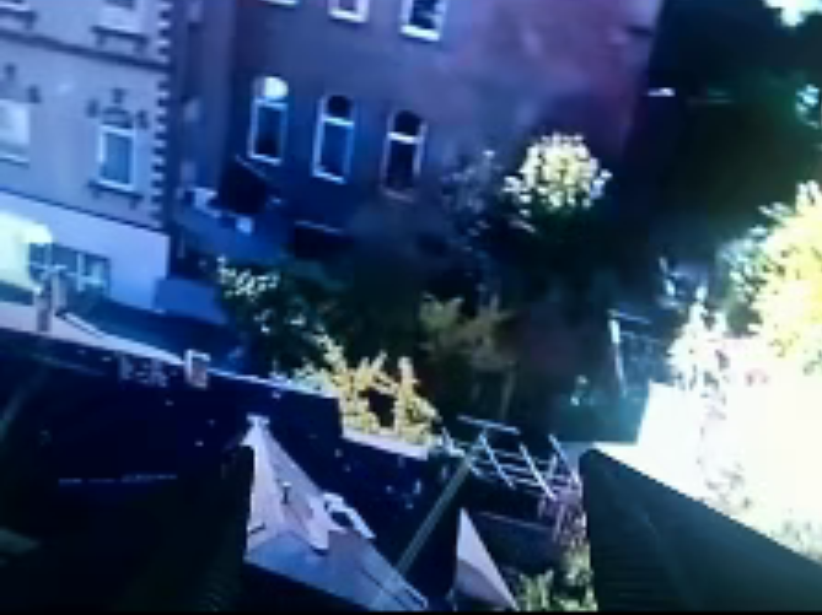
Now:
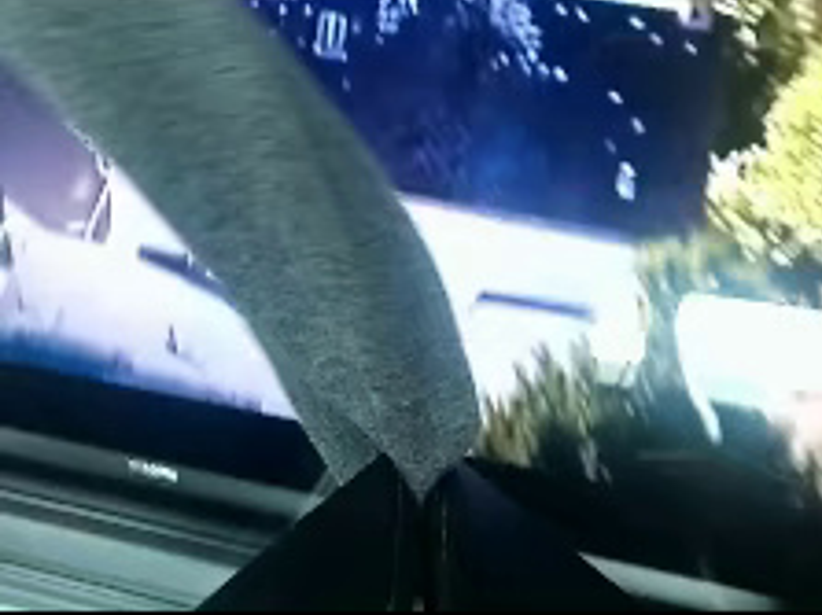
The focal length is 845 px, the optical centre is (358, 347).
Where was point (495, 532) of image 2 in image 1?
on the gripper
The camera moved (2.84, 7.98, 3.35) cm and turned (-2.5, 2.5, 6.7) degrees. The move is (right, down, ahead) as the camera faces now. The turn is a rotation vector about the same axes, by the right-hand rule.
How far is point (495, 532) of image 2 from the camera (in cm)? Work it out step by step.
Match in image 1: it moves with the camera, so can't triangulate
Depth ≈ 12.5 cm
